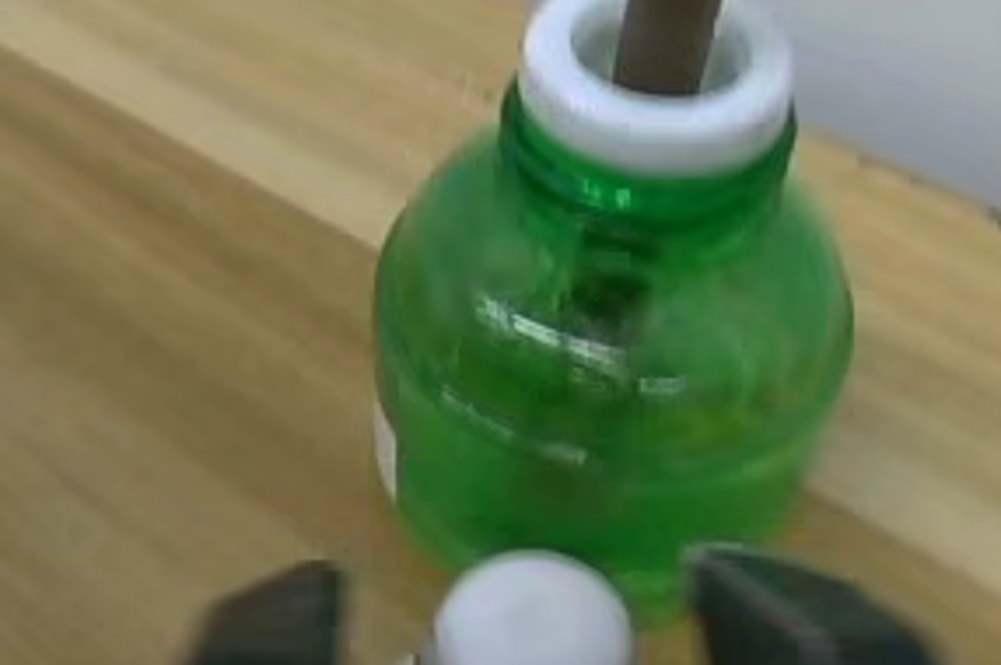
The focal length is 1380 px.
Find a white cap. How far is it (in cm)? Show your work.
Position in the image: (533, 652)
Endpoints: (435, 645), (635, 645)
Apparent size = 635 - 435 = 200 px
Physical size ≈ 1.3 cm
Distance = focal length * physical size / apparent size = 1380 * 1.3 / 200 = 9.0 cm
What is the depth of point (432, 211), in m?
0.125
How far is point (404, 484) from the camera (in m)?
0.139
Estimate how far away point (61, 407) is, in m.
0.154
